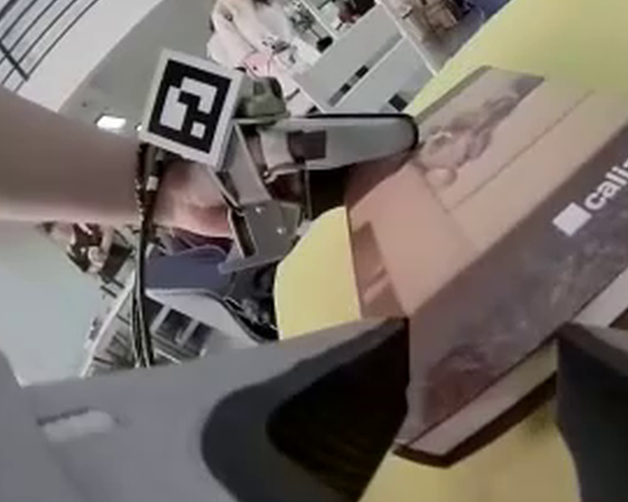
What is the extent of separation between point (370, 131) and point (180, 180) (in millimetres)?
148

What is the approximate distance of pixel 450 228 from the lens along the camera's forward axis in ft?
0.53

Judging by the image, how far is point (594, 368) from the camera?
0.06 metres

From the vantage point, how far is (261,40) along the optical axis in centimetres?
159.0

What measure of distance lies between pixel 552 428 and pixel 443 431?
0.138 feet

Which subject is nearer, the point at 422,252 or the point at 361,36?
the point at 422,252

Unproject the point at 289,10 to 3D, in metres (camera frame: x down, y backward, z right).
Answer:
(-1.194, -1.632, -0.220)

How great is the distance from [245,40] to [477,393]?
6.167 ft

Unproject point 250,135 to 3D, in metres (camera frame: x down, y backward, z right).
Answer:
(-0.074, -0.241, -0.045)

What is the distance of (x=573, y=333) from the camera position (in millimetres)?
76

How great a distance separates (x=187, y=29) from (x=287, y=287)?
4.98 meters

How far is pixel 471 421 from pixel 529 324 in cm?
4.0

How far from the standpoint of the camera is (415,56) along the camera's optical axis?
35.78 inches

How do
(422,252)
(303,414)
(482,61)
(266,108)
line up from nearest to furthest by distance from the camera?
(303,414), (422,252), (266,108), (482,61)

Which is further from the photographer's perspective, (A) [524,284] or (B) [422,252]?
(B) [422,252]

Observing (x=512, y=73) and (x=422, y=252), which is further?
(x=512, y=73)

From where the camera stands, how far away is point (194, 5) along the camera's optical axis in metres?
3.80

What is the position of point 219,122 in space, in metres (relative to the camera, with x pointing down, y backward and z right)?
(-0.080, -0.235, -0.065)

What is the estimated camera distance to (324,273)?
34.1 cm

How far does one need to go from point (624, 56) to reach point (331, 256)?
0.30 meters

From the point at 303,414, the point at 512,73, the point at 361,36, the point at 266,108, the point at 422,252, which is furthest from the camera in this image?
the point at 361,36

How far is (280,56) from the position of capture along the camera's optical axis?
61.92 inches

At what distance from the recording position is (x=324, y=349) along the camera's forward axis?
0.293 feet
